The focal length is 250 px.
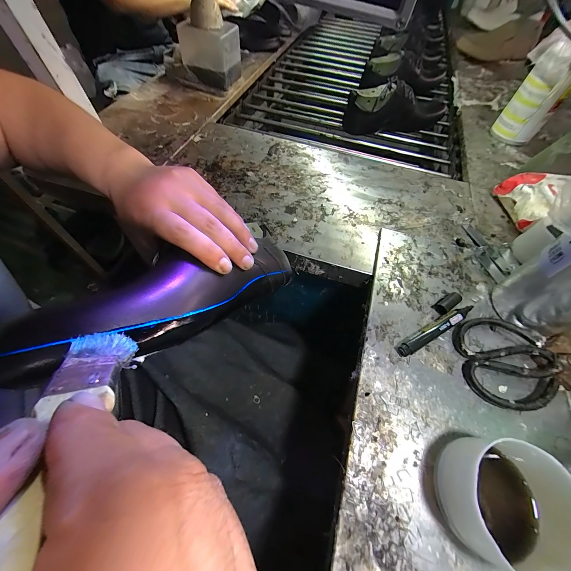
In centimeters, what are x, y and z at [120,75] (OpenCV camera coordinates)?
(-60.0, -76.2, 89.7)

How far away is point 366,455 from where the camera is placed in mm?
251

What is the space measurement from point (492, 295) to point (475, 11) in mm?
1808

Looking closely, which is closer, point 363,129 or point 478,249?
point 478,249

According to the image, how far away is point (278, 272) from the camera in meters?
0.283

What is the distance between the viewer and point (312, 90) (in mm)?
778

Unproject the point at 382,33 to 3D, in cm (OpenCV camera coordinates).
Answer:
(31.1, -80.7, 79.1)

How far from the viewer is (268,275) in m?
0.267

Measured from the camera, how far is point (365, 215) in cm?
43.5

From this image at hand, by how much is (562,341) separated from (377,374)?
24.4 centimetres

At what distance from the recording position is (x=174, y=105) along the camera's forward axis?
0.609 meters

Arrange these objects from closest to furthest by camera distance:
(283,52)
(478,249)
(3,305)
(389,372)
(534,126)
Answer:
(3,305) → (389,372) → (478,249) → (534,126) → (283,52)

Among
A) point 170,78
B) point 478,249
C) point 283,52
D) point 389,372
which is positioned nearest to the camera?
point 389,372

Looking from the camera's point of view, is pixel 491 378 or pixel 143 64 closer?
pixel 491 378

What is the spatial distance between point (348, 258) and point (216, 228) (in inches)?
9.17

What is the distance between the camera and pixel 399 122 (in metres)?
0.683

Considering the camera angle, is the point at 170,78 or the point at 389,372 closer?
the point at 389,372

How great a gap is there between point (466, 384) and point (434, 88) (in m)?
1.004

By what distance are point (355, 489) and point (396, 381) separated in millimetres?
117

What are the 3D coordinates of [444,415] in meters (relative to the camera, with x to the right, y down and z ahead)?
(0.176, 0.144, 0.273)

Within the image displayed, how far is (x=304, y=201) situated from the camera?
1.457ft

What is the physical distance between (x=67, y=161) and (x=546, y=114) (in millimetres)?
855

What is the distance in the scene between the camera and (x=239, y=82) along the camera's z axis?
2.222 feet
